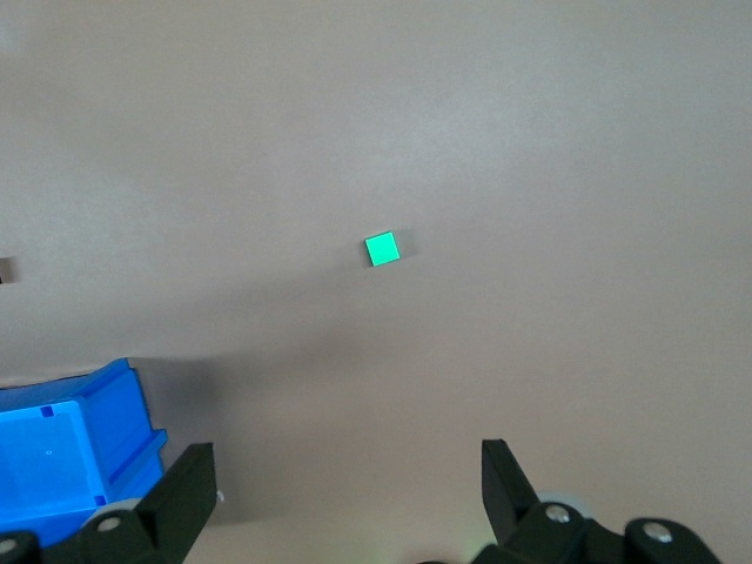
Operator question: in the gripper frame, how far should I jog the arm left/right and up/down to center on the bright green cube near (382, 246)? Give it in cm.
1.9 cm to the right and 5.9 cm up
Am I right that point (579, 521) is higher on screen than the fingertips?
no
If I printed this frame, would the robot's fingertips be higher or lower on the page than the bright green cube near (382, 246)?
lower
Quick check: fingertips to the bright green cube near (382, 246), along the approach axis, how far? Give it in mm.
~425 mm
